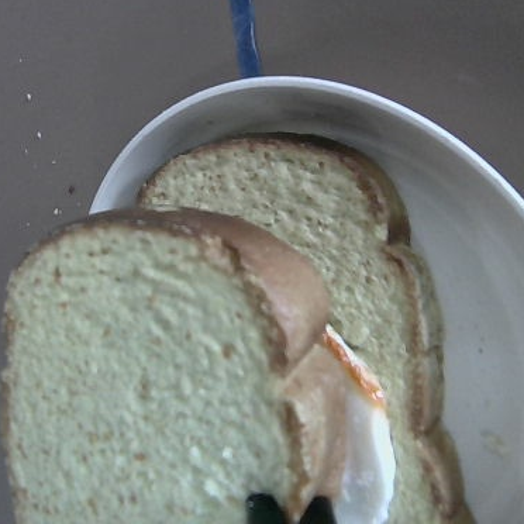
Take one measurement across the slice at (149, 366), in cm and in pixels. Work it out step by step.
Physical size ≈ 8.0 cm
Edge pixels: (6, 366), (340, 366)
Size in the image = 340 - 6 = 334 px
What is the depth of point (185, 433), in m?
0.14
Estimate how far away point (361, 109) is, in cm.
22.2
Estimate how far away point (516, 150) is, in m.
0.20
